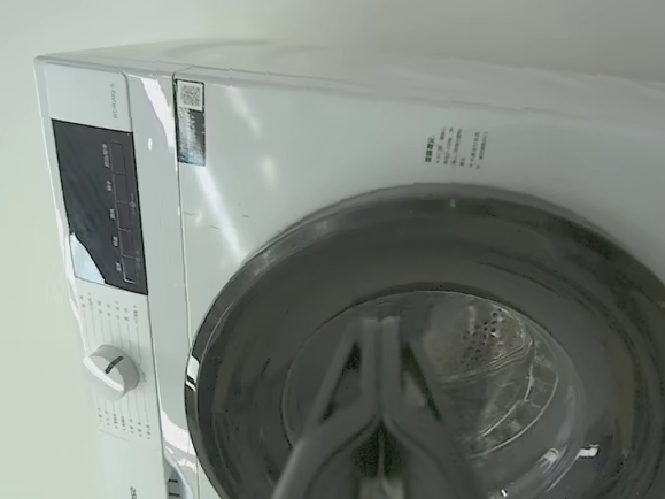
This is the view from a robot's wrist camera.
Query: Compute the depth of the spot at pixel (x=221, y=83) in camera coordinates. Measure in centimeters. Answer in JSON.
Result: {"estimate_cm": 45.8}
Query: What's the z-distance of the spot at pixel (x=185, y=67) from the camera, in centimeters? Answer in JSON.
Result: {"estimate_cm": 48.7}
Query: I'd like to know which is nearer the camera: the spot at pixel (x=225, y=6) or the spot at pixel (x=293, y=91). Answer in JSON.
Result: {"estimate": "spot at pixel (x=293, y=91)"}
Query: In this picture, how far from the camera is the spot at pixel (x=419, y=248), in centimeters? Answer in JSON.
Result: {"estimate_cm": 44.8}
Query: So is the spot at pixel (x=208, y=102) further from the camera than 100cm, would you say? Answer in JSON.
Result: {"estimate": false}
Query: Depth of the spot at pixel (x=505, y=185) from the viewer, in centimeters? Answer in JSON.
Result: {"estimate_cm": 45.2}
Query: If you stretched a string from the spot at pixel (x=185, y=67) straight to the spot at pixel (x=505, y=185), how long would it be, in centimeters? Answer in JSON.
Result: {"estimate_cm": 27.6}
